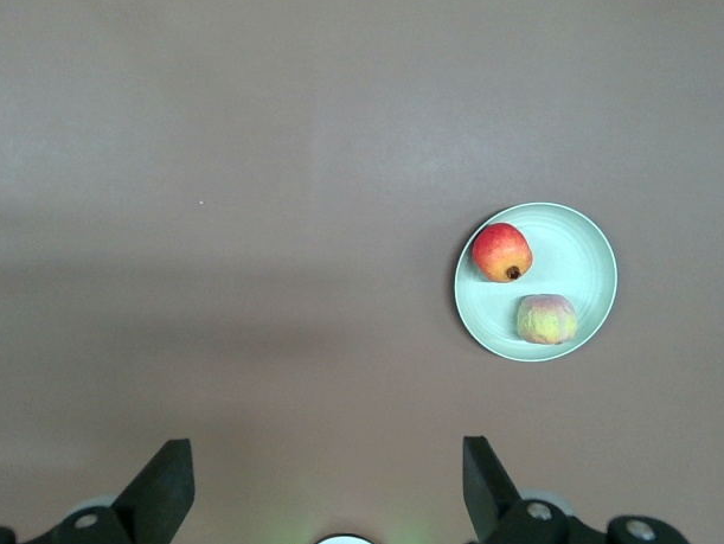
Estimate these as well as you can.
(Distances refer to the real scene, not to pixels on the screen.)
direct distance the point at 40,312–the point at 107,459 ... 25.4 cm
the green plate z-depth ... 64.7 cm
